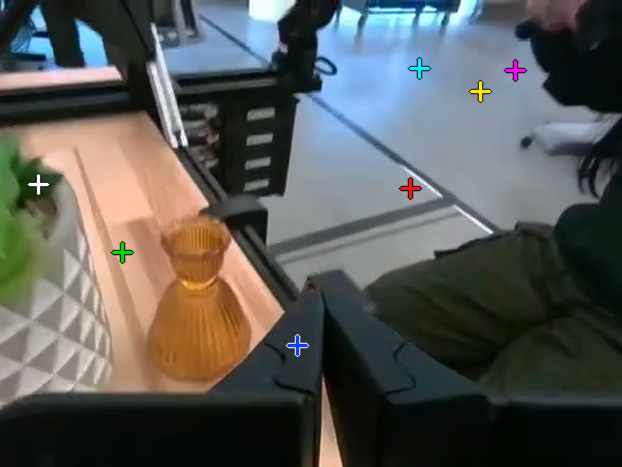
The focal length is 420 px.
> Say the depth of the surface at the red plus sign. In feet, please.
7.5
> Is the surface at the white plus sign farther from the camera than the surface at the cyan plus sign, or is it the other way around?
surface at the cyan plus sign
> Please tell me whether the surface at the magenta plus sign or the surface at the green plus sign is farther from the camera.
surface at the magenta plus sign
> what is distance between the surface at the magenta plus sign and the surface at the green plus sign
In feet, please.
16.0
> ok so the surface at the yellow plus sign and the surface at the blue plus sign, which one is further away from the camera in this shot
surface at the yellow plus sign
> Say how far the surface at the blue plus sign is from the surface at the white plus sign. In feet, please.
0.6
